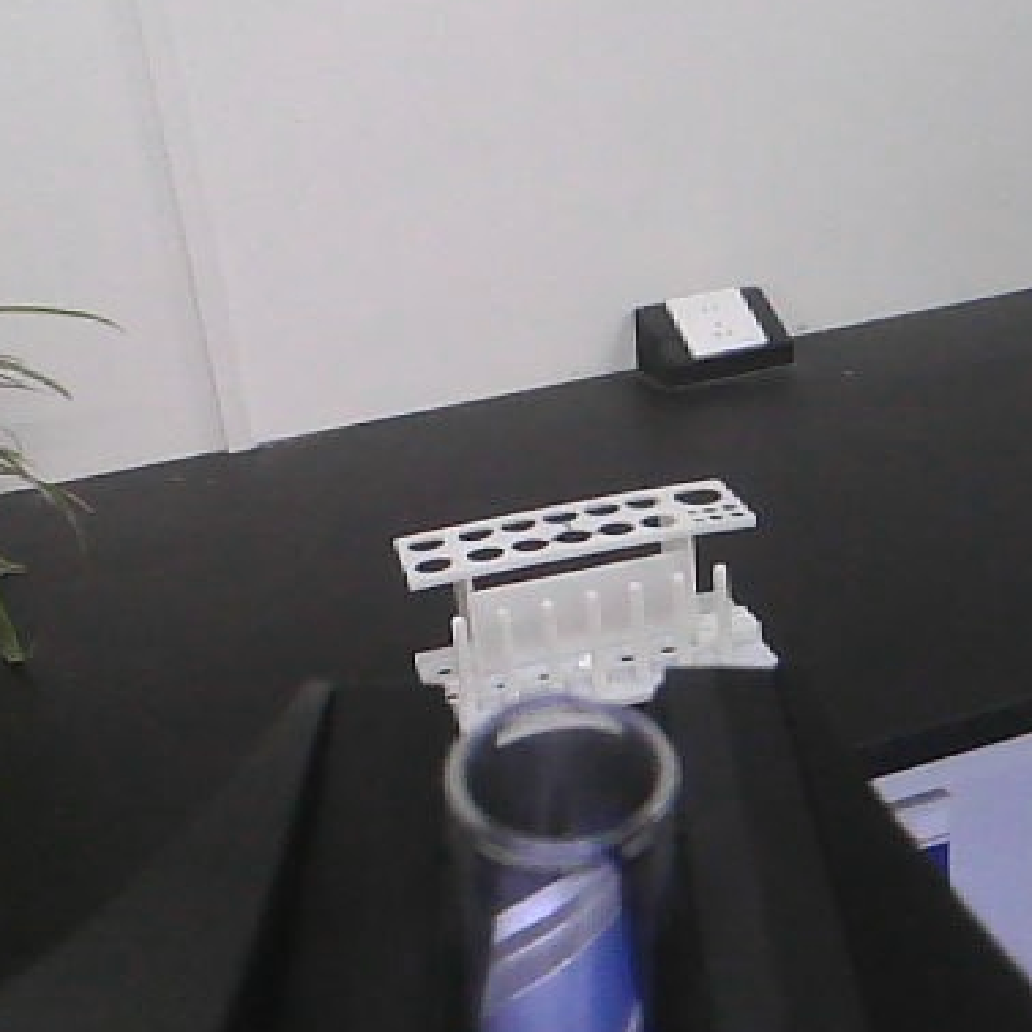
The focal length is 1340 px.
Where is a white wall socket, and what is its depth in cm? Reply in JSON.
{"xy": [716, 323], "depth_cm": 141.5}
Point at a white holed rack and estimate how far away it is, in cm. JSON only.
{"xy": [599, 632], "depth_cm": 86.0}
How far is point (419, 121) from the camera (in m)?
1.30
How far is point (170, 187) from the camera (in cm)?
124.7
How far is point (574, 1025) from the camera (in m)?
0.09
